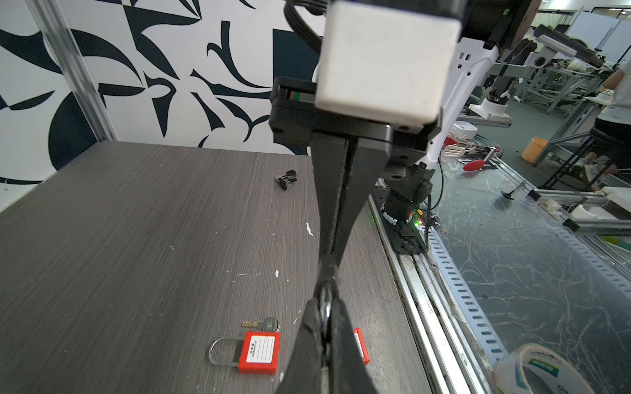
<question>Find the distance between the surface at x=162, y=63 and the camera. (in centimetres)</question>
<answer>56.5 cm.</answer>
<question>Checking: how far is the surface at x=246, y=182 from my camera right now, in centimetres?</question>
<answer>55.3 cm.</answer>
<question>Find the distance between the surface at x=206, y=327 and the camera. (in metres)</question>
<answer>0.305 m.</answer>
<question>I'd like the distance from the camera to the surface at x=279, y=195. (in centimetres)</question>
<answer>53.0 cm.</answer>
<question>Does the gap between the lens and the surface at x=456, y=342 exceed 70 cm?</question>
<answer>No.</answer>
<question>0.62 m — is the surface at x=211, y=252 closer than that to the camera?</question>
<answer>Yes.</answer>
